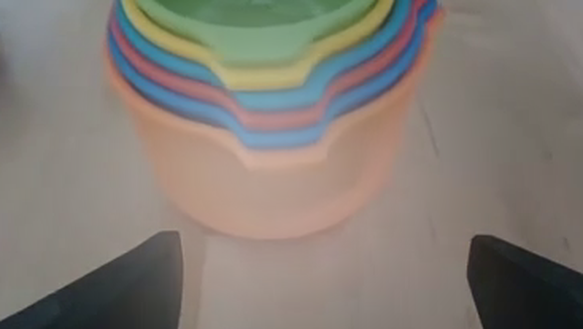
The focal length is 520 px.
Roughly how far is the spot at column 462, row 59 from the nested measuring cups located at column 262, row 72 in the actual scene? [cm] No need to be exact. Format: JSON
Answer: {"estimate_cm": 13}
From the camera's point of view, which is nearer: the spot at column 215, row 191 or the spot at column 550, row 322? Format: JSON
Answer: {"estimate": "spot at column 550, row 322"}
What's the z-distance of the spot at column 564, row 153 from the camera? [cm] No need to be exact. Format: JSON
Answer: {"estimate_cm": 18}
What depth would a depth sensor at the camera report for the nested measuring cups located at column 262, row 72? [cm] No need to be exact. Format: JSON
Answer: {"estimate_cm": 10}
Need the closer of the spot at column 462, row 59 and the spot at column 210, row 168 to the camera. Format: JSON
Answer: {"estimate": "spot at column 210, row 168"}
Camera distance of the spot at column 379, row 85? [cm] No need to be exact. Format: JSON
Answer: {"estimate_cm": 11}
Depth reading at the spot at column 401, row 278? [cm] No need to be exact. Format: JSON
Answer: {"estimate_cm": 14}
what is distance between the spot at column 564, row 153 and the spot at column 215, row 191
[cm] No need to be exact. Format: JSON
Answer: {"estimate_cm": 12}
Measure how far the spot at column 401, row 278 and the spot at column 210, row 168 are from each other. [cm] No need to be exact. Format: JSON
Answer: {"estimate_cm": 6}
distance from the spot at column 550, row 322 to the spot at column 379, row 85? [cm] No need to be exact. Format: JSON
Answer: {"estimate_cm": 6}
